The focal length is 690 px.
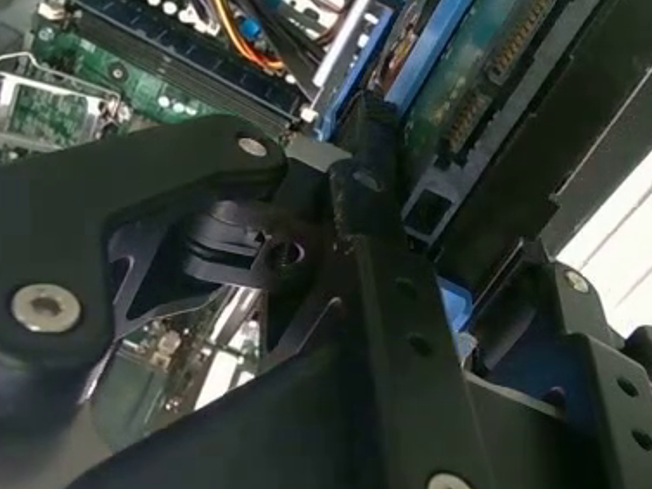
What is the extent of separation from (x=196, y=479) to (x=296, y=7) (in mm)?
282

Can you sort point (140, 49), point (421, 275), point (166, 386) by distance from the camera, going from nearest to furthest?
point (421, 275), point (140, 49), point (166, 386)

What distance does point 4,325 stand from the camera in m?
0.069

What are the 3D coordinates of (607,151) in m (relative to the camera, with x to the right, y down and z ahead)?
(0.091, -0.030, 0.212)

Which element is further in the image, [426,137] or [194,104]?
[194,104]

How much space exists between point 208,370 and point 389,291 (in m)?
0.424

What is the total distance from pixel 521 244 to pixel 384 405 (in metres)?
0.065

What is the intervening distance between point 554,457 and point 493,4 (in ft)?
0.273

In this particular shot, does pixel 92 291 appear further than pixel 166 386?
No

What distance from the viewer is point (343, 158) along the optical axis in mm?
126

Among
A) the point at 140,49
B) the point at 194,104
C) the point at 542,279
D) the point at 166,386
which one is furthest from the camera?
the point at 166,386

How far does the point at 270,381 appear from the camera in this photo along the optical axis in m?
0.081

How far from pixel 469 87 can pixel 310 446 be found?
0.241 feet

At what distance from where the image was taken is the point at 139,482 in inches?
2.55

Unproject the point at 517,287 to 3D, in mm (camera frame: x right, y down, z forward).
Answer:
(37, 8, 129)

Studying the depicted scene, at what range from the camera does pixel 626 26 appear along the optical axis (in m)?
0.104

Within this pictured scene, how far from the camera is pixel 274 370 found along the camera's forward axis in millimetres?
83

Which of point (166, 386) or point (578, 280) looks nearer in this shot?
point (578, 280)

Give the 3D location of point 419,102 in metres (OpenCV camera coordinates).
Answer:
(0.021, -0.031, 0.148)

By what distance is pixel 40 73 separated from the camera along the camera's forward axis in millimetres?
395

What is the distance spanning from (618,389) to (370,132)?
0.074 meters

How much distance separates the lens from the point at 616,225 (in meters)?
0.425

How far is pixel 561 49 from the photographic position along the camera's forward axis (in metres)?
0.108
